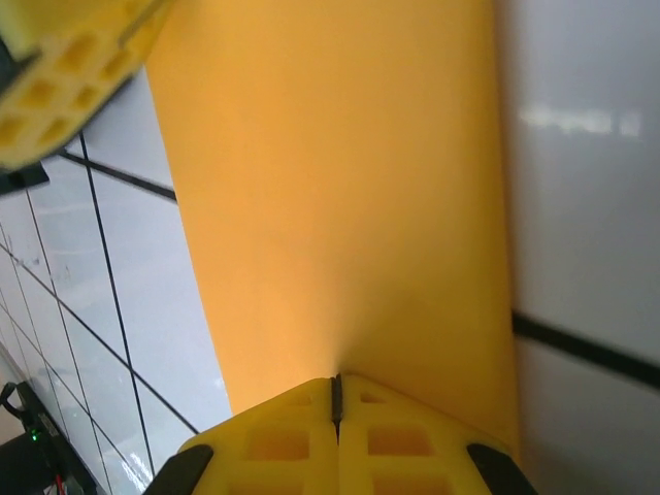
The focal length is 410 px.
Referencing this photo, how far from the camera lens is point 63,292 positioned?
0.241 meters

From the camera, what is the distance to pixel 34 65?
0.070 meters

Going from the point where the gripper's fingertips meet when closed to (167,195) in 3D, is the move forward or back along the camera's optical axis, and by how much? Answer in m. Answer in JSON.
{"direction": "forward", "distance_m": 0.030}

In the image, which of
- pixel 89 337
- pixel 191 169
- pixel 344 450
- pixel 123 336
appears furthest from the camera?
pixel 89 337

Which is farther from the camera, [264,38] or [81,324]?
[81,324]

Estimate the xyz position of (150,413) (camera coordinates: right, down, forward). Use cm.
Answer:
(-8.8, 7.9, 19.9)

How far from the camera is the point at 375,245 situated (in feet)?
0.248

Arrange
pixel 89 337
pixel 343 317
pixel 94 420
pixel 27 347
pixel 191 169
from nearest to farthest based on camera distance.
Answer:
pixel 343 317, pixel 191 169, pixel 89 337, pixel 94 420, pixel 27 347

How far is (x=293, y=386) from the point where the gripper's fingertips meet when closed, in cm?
1.8

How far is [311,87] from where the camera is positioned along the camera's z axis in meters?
0.074

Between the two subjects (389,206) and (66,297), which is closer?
(389,206)

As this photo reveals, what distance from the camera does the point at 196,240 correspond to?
118 millimetres

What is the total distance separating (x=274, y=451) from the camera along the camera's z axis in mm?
72

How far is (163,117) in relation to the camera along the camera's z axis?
0.361 ft

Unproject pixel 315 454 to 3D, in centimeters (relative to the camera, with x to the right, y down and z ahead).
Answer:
(-0.2, 3.1, 6.2)

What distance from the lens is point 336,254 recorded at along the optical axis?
83 millimetres

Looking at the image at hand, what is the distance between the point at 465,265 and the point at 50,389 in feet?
1.487

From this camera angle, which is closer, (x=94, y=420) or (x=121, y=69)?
(x=121, y=69)

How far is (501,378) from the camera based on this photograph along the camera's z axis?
67mm

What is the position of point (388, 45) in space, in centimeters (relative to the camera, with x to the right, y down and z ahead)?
(0.9, -3.1, 6.2)

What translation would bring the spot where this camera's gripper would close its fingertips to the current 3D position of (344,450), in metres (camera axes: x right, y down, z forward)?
(0.000, -0.004, -0.031)

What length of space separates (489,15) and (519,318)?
4.3cm

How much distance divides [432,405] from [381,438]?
0.013 metres

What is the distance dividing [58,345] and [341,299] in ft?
0.988

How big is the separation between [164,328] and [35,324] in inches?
10.02

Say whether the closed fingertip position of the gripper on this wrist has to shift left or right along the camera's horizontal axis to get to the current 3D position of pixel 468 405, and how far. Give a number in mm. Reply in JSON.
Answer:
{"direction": "right", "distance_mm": 23}

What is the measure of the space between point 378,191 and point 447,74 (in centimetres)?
2.2
